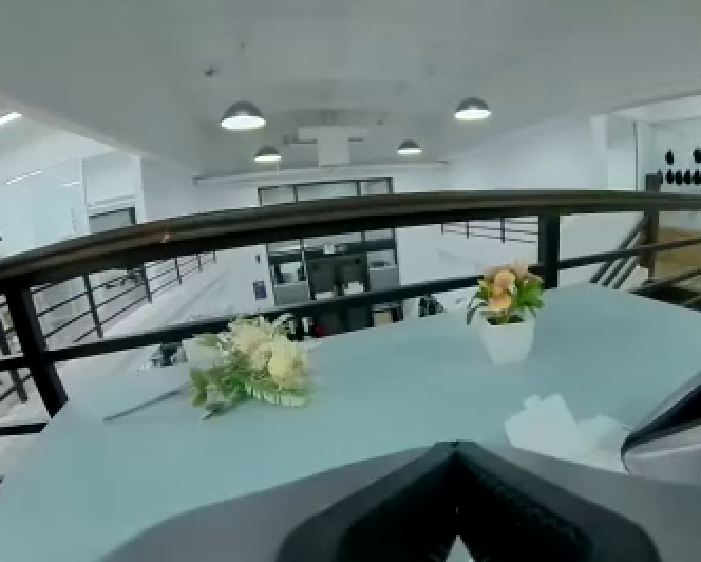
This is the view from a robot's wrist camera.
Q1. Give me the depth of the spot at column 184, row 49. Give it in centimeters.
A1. The range from the camera to the spot at column 184, row 49 is 333.1 cm.

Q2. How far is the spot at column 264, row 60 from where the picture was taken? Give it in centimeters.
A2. The camera is separated from the spot at column 264, row 60 by 392.0 cm.

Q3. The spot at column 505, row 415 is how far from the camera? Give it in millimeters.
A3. Along the camera's viewing axis, the spot at column 505, row 415 is 304 mm out.

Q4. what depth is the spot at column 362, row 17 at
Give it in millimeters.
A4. In camera coordinates, the spot at column 362, row 17 has a depth of 3233 mm.

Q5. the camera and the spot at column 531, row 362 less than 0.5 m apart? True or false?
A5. True.

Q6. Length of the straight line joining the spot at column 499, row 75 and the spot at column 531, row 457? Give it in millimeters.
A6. The direct distance between the spot at column 499, row 75 and the spot at column 531, row 457 works out to 5422 mm.

